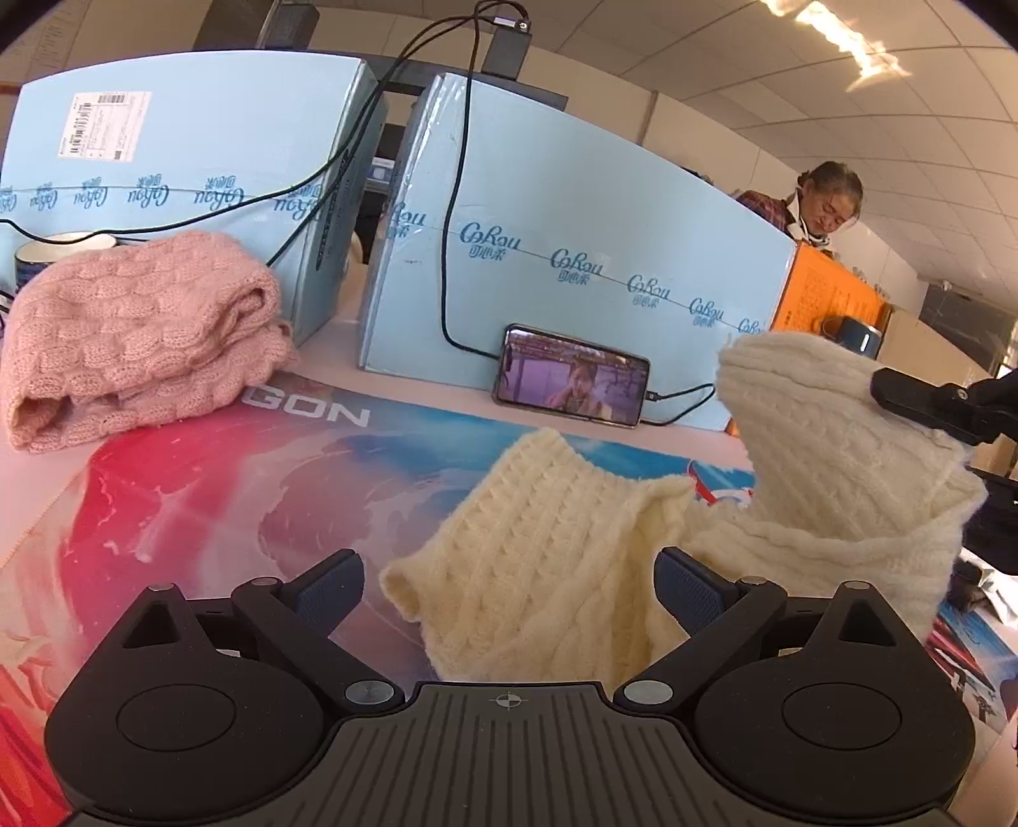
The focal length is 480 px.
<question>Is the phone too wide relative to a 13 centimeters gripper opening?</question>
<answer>no</answer>
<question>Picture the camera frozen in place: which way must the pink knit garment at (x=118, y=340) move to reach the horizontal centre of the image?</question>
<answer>right</answer>
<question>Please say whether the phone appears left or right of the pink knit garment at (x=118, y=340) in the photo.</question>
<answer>right</answer>
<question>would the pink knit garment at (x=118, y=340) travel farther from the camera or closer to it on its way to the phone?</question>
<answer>farther</answer>
